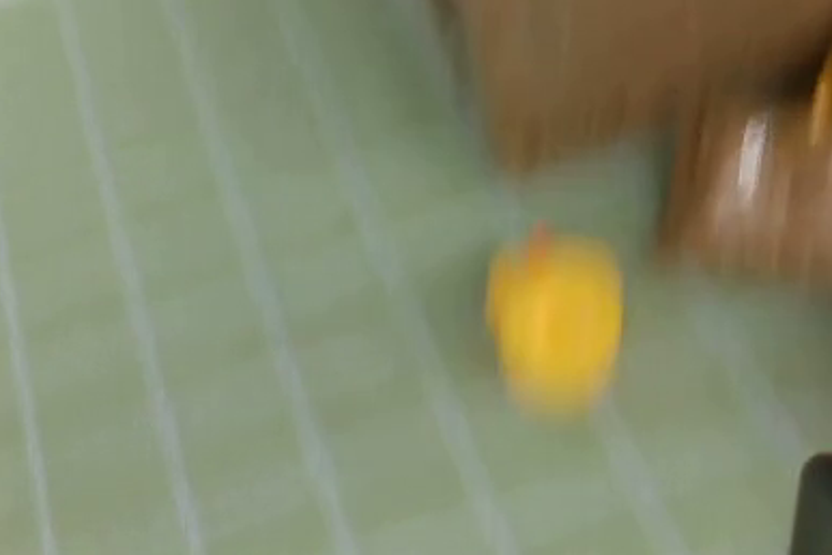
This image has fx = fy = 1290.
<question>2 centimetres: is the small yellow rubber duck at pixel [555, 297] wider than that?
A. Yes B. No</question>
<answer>A</answer>
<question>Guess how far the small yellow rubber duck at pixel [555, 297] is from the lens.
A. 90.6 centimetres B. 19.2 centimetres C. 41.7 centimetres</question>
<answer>C</answer>
